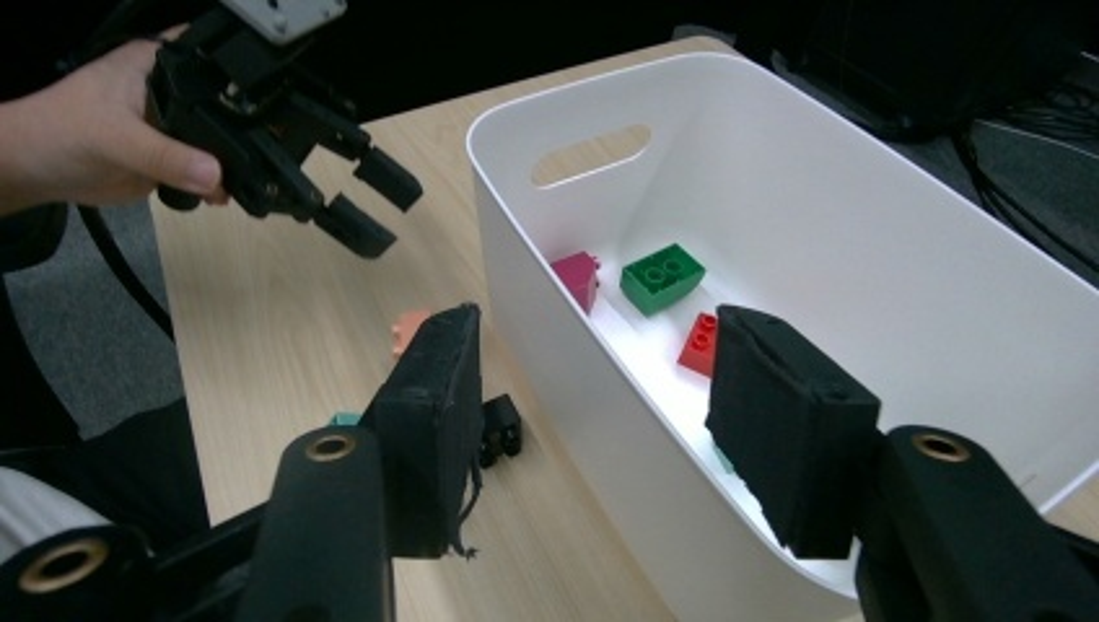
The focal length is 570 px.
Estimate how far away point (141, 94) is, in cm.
27.8
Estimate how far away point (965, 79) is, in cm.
143.3
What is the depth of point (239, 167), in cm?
26.8
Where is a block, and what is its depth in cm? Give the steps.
Position in the image: (662, 278)
Edge pixels: (626, 297), (695, 262)
Size in pixels = sqrt((695 - 626)^2 + (297 - 262)^2) = 77 px
Physical size ≈ 5.4 cm
Depth = focal length * physical size / size in pixels = 570 * 5.4 / 77 = 40.0 cm
